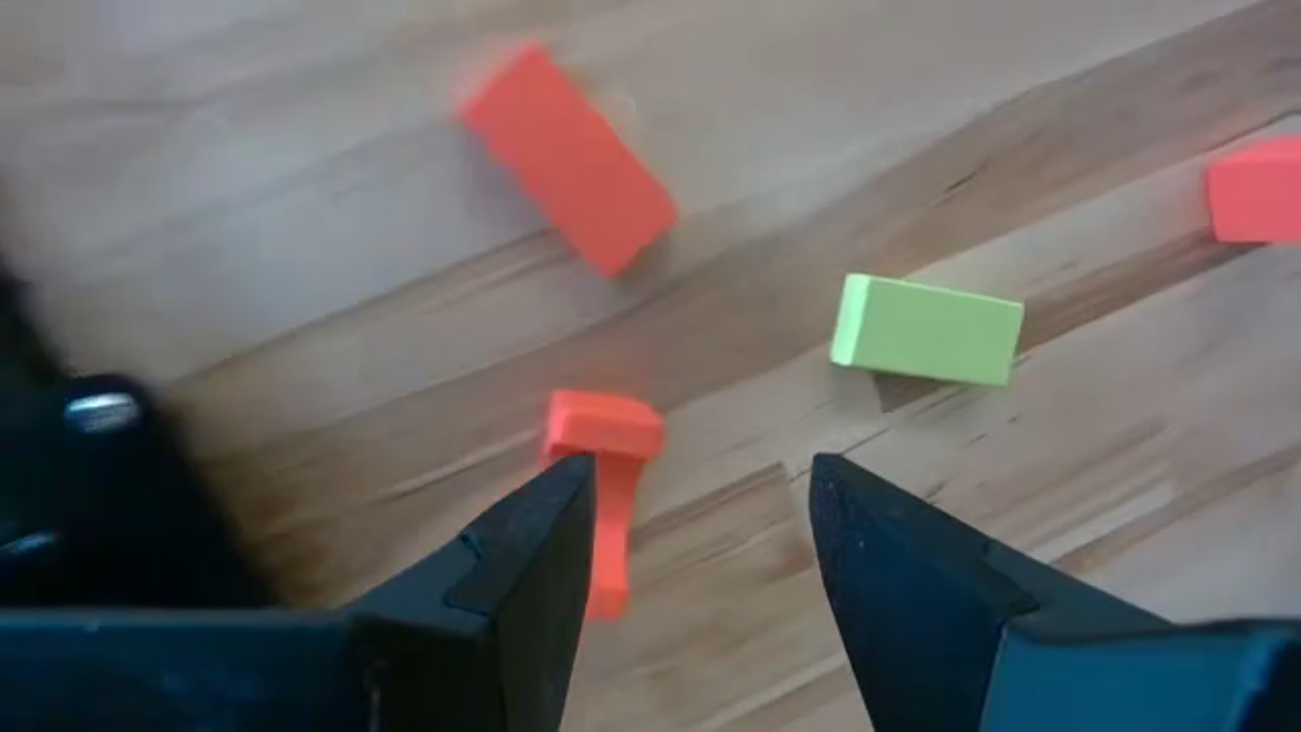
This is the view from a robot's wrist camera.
From the camera's viewpoint, should the yellow-green block near <927, 332> be moved right or left to close the sideways gap to the red block near <535, 120>?
Left
Sorting by position in the frame with the lowest in the image listed first, which of the yellow-green block near <927, 332> or the red block near <535, 120> comes first?
The yellow-green block
To slide the yellow-green block near <927, 332> away from the red block near <535, 120>, which way should I push it, left or right, from the camera's view?
Right
Printing this photo line by line beginning at the top, would the yellow-green block near <927, 332> start printing later than the red block near <535, 120>?
Yes
